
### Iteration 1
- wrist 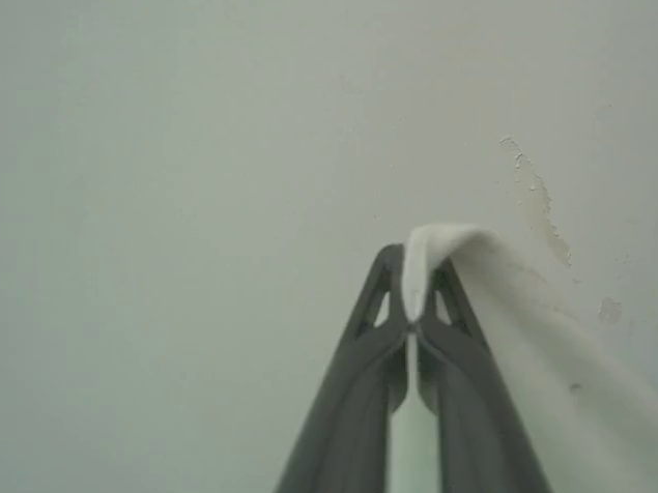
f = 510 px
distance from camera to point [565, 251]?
Approximately 31.6 centimetres

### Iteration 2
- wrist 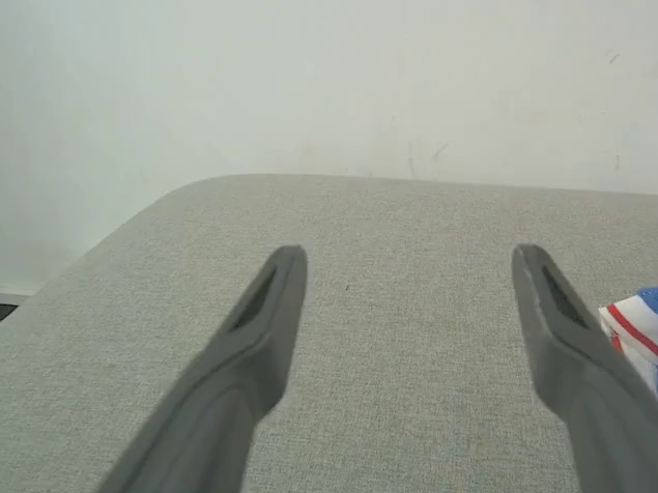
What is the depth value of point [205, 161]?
Approximately 77.0 centimetres
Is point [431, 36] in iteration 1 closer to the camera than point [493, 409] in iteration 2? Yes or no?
No
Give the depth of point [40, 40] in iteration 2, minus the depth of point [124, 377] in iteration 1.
41.6 centimetres
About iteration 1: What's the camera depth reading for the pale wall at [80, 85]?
Approximately 34.2 centimetres
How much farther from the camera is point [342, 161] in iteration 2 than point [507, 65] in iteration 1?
38.4 centimetres
